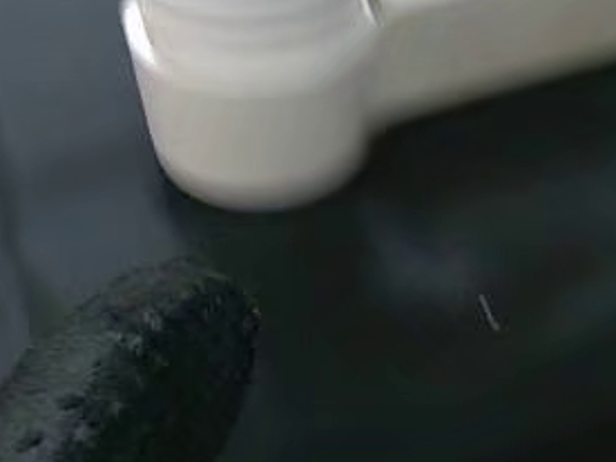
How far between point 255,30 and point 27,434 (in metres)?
0.13

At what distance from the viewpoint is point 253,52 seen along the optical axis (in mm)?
187

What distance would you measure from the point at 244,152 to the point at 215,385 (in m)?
0.11

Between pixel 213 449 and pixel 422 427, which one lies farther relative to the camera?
pixel 422 427

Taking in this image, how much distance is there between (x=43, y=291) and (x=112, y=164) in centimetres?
4.0

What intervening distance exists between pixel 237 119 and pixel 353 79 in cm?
2.8

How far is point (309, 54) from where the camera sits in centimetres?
19.3

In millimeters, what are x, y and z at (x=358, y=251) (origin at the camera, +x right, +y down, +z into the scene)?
(11, 5, 204)

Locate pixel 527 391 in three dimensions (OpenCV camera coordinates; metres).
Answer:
(0.045, 0.034, 0.184)

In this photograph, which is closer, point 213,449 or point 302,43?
point 213,449

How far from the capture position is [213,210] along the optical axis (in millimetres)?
214

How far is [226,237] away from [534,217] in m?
0.07

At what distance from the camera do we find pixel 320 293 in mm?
196

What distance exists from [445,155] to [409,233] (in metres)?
0.03

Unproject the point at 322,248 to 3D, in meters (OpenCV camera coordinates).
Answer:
(0.004, 0.004, 0.204)

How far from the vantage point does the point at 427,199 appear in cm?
21.5

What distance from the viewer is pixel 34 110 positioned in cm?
24.3

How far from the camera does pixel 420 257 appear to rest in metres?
0.20

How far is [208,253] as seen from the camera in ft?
0.67

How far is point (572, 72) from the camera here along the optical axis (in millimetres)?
248
